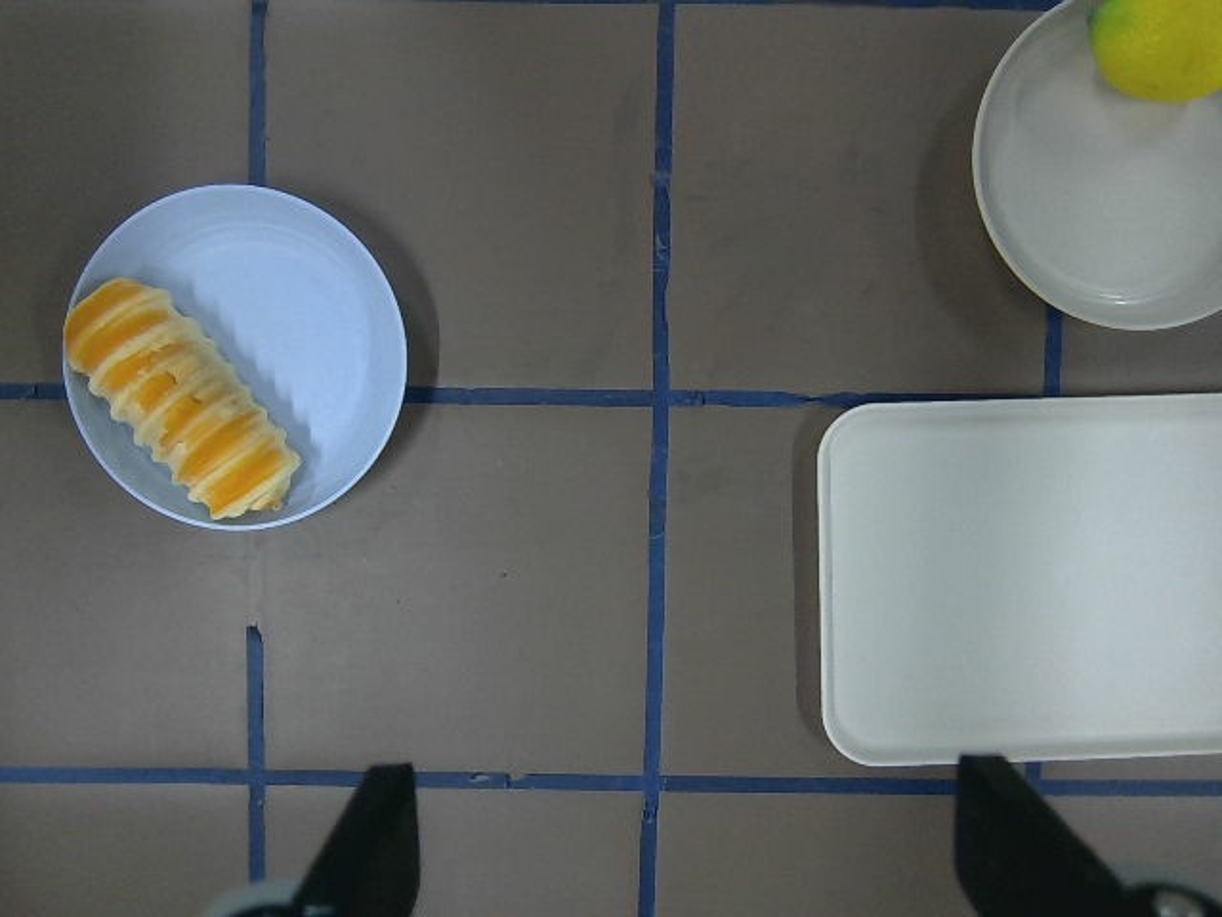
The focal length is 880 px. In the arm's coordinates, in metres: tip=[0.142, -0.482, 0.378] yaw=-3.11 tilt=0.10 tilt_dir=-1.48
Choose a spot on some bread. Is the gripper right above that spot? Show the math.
Bread: pixel (149, 362)
Going straight down, the gripper lands at: (641, 556)
Offset right in the picture ≈ -0.273 m
Offset up in the picture ≈ 0.117 m
Picture right, in the arm's axes = (cos(yaw), sin(yaw)) = (cos(-3.11), sin(-3.11)) = (-1.000, -0.032)
Picture up, in the arm's axes = (-sin(yaw), cos(yaw)) = (0.032, -1.000)
Move = offset right × picture right + offset up × picture up = -0.273 × (-1.000, -0.032) + 0.117 × (0.032, -1.000) = (0.277, -0.108) m
Target = tip + move = (0.142, -0.482) + (0.277, -0.108) = (0.419, -0.590) m
Distance to move = √(0.277² + (-0.108)²) = 0.297 m
Lined up (within 0.02 m)? 0.297 ≥ 0.02, so no
